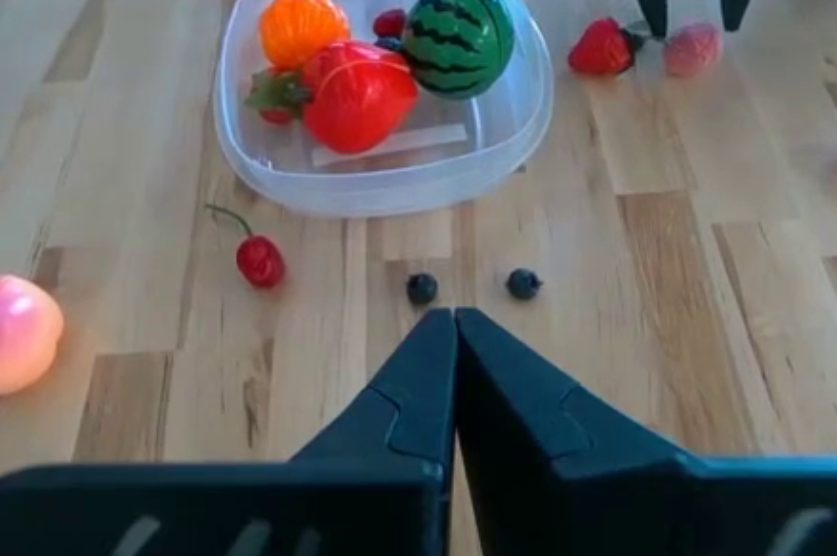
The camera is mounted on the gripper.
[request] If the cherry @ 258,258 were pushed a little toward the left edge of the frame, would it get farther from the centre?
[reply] yes
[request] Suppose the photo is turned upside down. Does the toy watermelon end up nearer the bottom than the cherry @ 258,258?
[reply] yes
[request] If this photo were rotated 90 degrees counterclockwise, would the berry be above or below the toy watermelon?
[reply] above
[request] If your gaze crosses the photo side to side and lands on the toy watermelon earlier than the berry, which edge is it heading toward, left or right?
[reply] right
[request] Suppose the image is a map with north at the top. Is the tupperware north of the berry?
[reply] no
